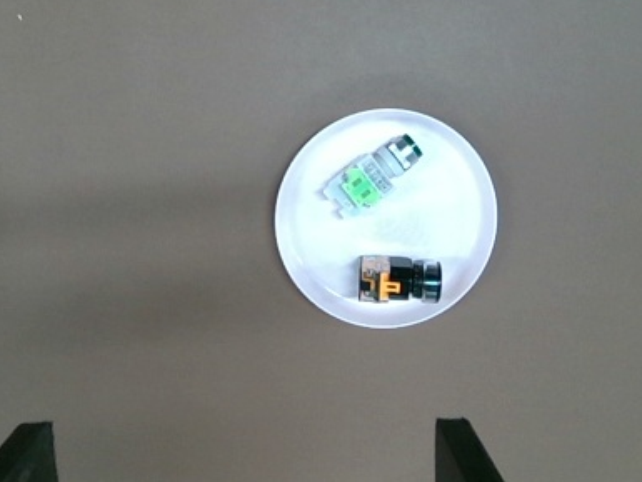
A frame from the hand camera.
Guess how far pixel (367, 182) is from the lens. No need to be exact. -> Around 52 cm.
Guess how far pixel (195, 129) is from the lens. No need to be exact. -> Around 53 cm.
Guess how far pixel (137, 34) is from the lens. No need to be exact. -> Around 51 cm.
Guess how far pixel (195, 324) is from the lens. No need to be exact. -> Around 56 cm.
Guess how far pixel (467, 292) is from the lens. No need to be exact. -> Around 57 cm.
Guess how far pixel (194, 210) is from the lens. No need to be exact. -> Around 54 cm.
